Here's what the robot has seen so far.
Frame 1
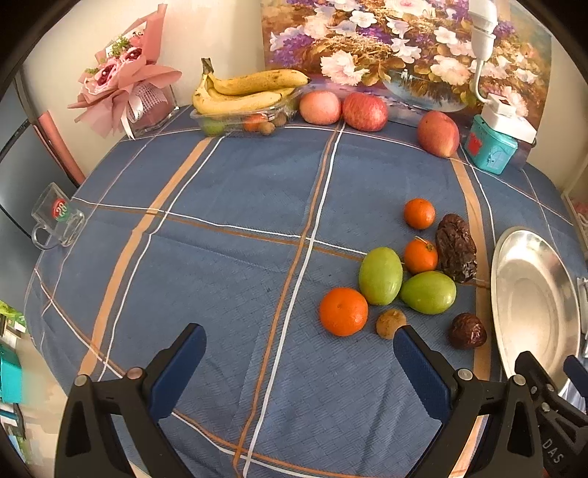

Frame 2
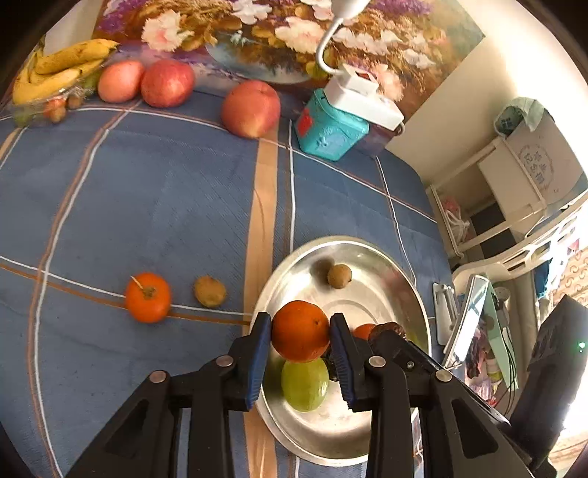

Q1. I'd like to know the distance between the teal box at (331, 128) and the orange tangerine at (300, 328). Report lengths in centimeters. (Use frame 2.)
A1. 26 cm.

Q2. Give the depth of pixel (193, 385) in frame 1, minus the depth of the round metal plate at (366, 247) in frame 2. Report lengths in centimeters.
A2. -8 cm.

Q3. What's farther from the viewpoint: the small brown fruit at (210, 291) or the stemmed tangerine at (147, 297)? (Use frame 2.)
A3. The small brown fruit.

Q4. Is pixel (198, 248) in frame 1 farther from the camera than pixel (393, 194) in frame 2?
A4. No.

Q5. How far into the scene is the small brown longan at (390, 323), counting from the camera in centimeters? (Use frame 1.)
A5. 16 cm.

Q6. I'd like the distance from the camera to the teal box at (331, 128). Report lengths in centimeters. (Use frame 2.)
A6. 26 cm.

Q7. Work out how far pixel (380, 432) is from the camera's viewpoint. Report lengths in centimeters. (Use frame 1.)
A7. 14 cm.

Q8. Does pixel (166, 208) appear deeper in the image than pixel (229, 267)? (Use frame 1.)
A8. Yes.

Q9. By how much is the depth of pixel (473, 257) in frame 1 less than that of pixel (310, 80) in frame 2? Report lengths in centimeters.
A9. 11 cm.

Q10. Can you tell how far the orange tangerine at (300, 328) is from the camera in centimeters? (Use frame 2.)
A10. 11 cm.

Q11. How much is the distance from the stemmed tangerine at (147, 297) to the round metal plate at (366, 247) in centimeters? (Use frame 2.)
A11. 21 cm.

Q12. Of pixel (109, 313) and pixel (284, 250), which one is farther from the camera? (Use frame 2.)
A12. Pixel (284, 250).

